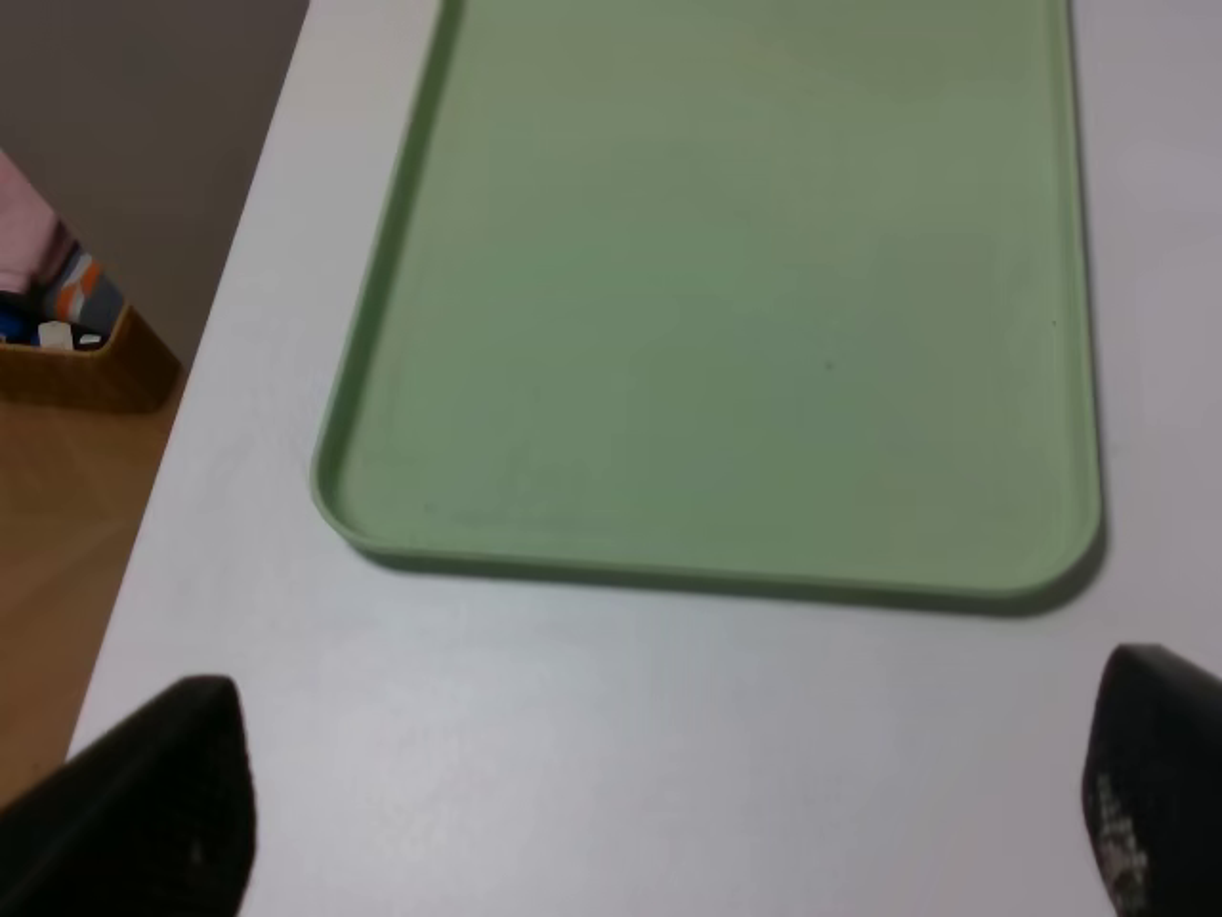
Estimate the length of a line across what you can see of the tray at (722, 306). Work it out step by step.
Real span: about 26.9 cm
Opposite edges: (359, 301), (1087, 301)
Span in the image = 1087 - 359 = 728 px
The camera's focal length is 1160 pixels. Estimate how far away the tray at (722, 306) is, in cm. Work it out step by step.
Distance from the camera = focal length * real span / span in the image = 1160 * 26.9 / 728 = 42.9 cm
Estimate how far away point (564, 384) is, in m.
0.432
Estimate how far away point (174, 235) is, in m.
1.079
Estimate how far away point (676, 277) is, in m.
0.448
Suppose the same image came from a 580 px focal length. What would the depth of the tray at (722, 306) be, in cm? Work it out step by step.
Distance from the camera = focal length * real span / span in the image = 580 * 26.9 / 728 = 21.4 cm
